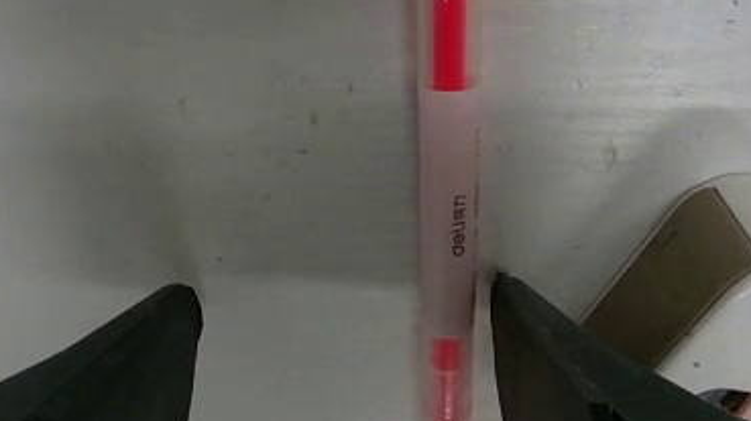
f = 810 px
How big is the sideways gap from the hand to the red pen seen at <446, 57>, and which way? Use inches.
0.7 inches to the right
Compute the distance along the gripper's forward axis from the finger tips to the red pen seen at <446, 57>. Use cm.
1.4 centimetres
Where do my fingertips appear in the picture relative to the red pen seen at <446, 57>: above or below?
below
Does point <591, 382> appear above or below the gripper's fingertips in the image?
below
